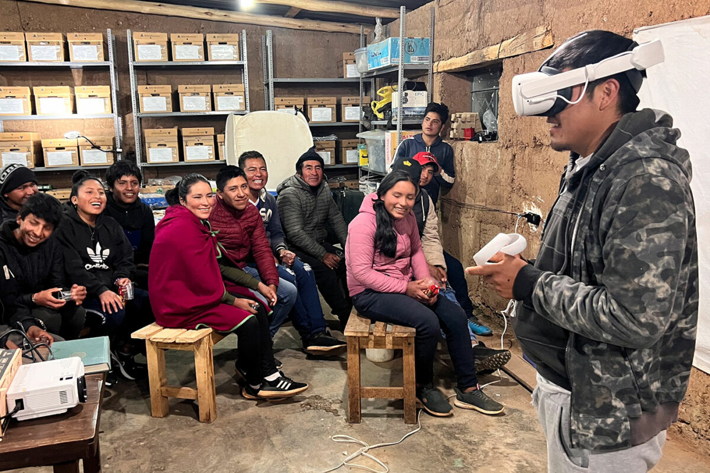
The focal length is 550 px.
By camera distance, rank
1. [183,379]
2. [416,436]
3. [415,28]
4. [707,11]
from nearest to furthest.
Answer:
1. [707,11]
2. [416,436]
3. [183,379]
4. [415,28]

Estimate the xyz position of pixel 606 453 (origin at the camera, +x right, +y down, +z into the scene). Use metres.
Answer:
(0.51, 0.44, 1.12)

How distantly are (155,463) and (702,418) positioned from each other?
8.08ft

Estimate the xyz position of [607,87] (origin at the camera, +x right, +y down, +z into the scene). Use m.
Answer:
(0.51, -0.30, 1.10)

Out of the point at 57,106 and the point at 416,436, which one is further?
the point at 57,106

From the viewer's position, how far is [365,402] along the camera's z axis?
302 centimetres

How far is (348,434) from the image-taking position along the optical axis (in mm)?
2678

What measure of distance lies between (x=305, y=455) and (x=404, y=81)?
3.28 meters

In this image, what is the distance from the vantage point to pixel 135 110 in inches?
221

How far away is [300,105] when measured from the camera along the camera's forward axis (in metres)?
6.05

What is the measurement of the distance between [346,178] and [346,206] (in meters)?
1.61

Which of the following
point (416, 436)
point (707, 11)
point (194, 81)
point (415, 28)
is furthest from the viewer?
point (194, 81)

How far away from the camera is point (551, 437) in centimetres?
121

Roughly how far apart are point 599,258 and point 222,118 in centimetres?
571

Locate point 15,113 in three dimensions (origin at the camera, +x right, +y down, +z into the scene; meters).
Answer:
(-3.27, -1.18, 5.30)

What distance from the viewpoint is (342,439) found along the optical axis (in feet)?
8.64

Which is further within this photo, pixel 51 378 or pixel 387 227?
pixel 387 227

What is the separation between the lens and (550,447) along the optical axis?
4.05 ft

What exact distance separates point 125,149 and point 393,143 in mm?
3083

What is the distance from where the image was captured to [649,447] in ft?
3.73

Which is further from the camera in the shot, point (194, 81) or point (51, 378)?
point (194, 81)

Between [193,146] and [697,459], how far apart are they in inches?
196

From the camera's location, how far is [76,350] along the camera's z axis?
6.74 feet
